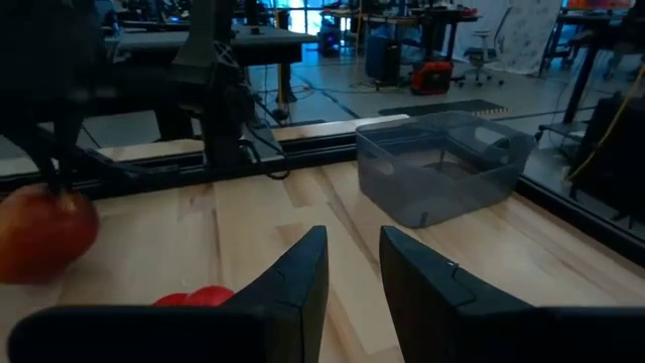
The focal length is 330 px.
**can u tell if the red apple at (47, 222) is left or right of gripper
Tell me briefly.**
Pretty sure it's left.

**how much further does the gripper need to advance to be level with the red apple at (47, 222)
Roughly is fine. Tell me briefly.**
Looks like 13 centimeters.

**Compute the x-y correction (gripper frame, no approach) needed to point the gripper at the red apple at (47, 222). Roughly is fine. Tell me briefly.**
Go 23 centimeters to the left and 6 centimeters down.

